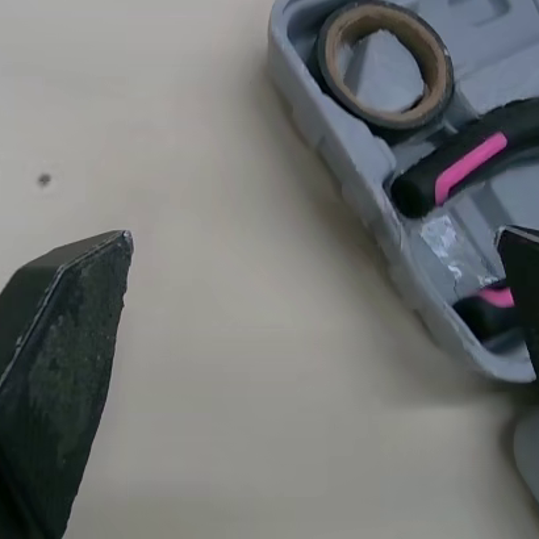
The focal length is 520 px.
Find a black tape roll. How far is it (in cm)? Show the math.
Location: (352, 23)
Opposite edges: (333, 13), (437, 116)
Size in the image = √((437 - 333)² + (116 - 13)²) = 146 px
Physical size ≈ 4.3 cm
Depth = focal length · physical size / size in the image = 520 · 4.3 / 146 = 15.3 cm
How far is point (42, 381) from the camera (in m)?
0.063
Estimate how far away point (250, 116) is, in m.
0.157
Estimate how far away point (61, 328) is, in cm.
6.7
